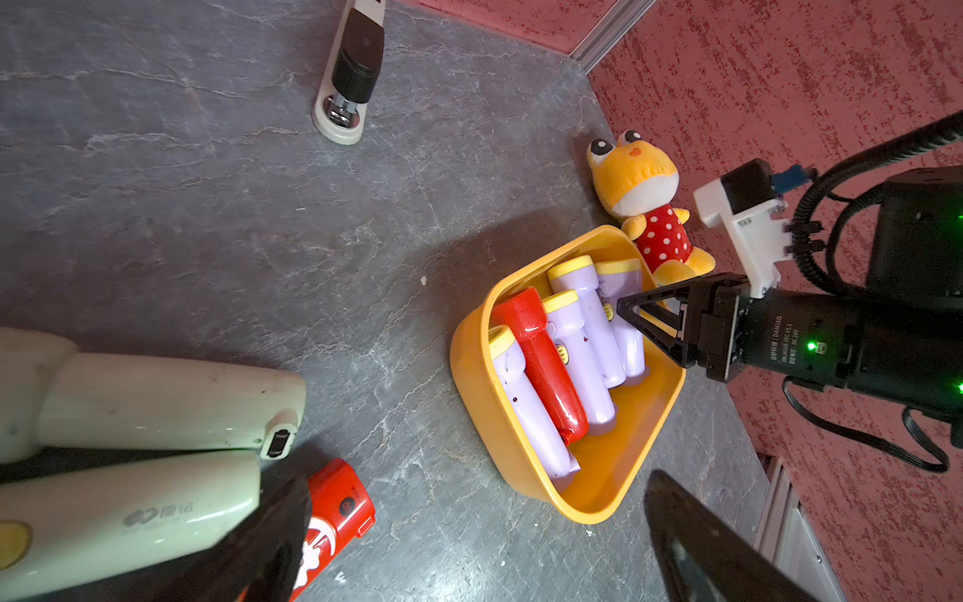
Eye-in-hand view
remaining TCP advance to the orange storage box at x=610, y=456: 12.7 cm
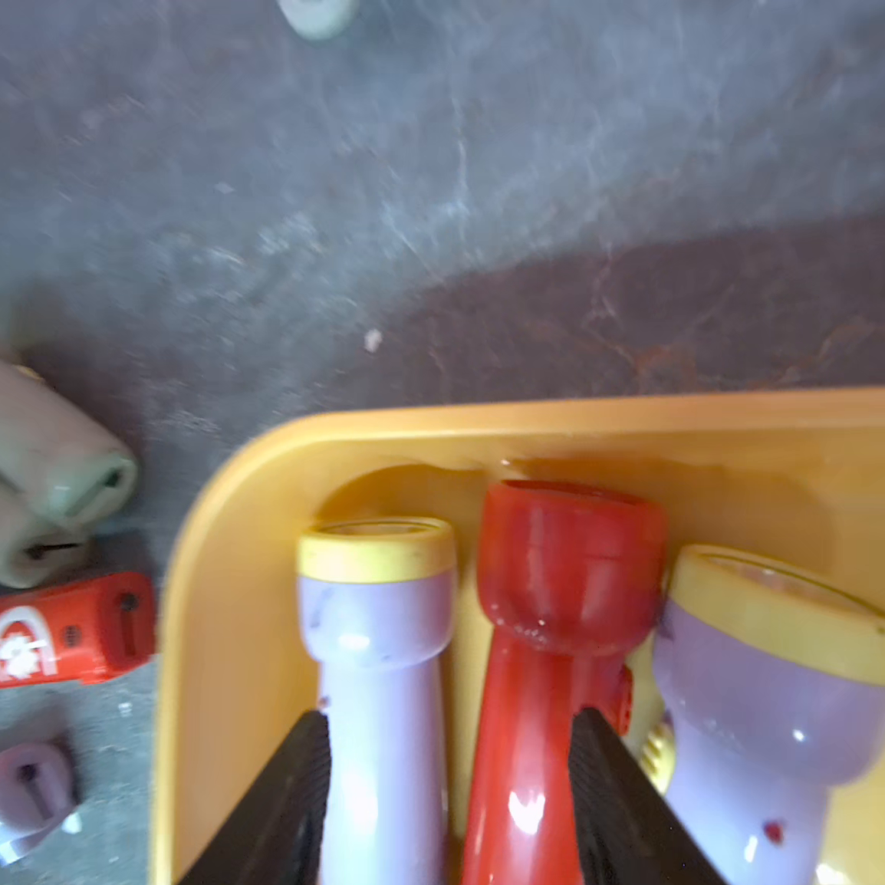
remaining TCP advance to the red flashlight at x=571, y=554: 3.2 cm
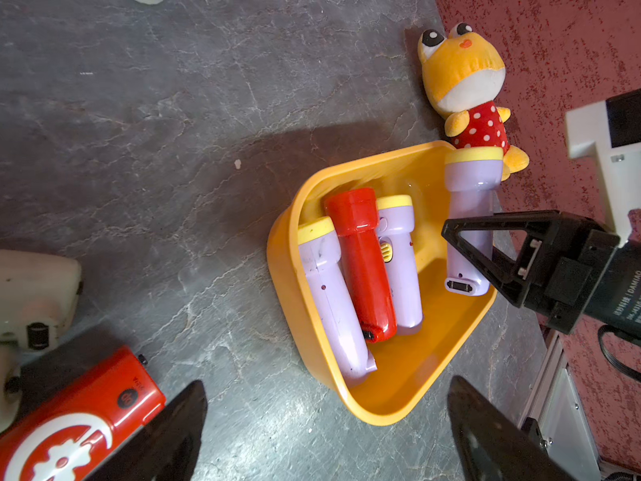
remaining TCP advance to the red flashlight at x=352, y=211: 14.0 cm
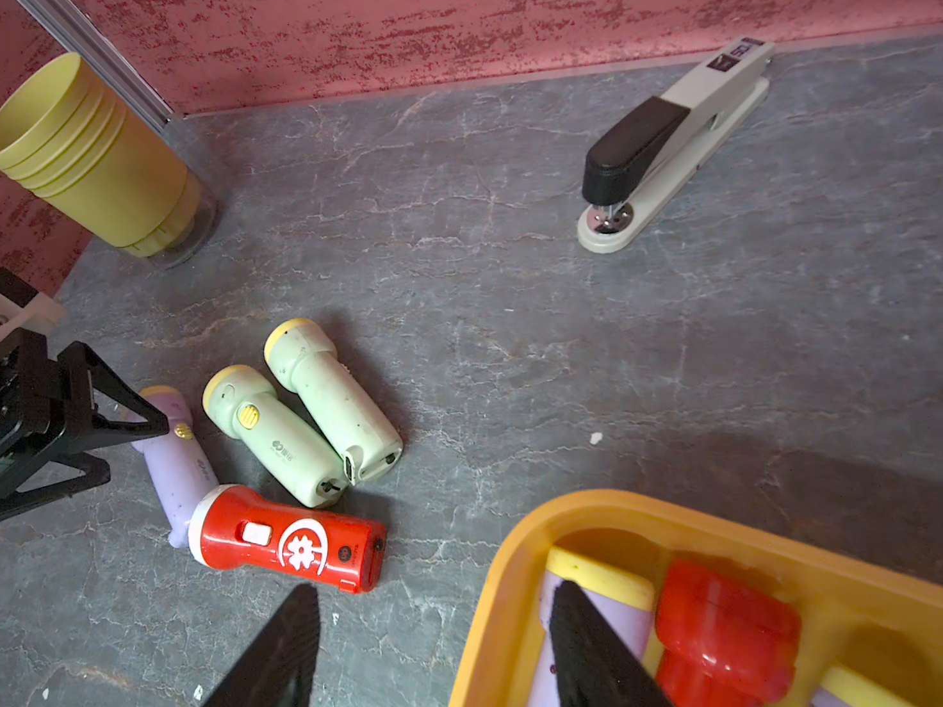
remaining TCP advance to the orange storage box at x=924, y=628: 3.3 cm
